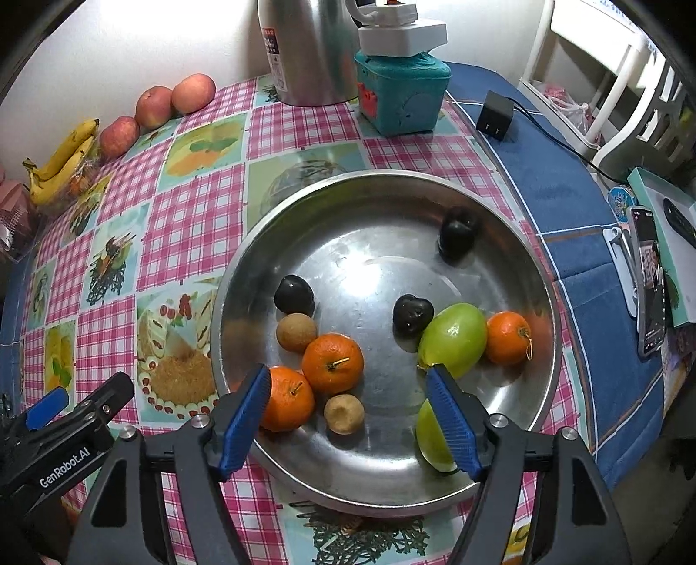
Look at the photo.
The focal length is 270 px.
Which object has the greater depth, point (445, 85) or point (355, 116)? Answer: It's point (355, 116).
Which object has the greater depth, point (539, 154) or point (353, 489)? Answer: It's point (539, 154).
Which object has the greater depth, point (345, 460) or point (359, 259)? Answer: It's point (359, 259).
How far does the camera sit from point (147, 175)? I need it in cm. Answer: The camera is 25.0 centimeters from point (147, 175).
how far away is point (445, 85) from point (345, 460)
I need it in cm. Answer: About 32.6 centimeters.
